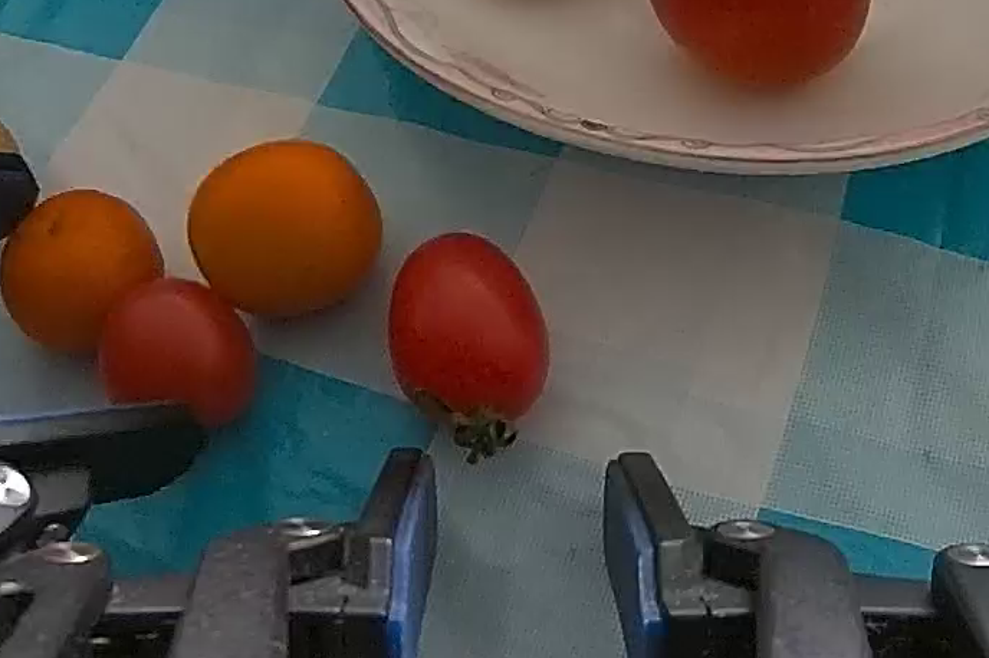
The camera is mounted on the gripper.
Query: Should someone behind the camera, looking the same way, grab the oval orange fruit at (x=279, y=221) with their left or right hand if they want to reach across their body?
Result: right
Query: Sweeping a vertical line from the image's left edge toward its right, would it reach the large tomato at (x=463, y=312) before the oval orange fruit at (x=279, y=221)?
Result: no
